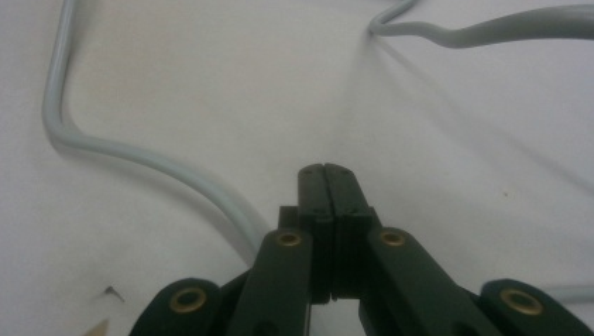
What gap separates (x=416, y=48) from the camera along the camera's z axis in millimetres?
224

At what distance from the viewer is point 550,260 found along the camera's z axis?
15.6 centimetres

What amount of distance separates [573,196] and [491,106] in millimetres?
71

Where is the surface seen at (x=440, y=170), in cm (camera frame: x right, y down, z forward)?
(8.2, 0.1, 17.5)

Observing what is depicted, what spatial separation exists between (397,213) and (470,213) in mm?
42

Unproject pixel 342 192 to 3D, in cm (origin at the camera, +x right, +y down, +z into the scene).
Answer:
(1.3, 0.7, 9.1)

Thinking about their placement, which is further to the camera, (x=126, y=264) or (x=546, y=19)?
(x=126, y=264)

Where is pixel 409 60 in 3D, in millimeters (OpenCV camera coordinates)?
(80, -76, 217)

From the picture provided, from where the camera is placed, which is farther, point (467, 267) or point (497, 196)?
point (497, 196)

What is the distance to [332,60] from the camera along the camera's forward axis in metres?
0.207

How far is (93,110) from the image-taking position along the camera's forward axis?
164 mm

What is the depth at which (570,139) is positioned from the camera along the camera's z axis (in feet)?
0.657

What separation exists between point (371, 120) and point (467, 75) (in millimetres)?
91

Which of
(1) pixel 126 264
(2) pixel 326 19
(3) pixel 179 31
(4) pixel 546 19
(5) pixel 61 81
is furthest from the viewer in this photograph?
(2) pixel 326 19

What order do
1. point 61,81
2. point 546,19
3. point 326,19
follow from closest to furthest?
point 546,19
point 61,81
point 326,19

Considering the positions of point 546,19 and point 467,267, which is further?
point 467,267

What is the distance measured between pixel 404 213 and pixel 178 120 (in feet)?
0.427

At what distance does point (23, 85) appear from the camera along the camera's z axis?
165 millimetres

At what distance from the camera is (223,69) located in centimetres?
19.0

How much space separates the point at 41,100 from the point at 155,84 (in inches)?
2.28

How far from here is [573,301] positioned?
0.483 feet

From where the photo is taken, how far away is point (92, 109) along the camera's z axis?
164 millimetres

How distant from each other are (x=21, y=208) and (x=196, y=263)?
8.1cm
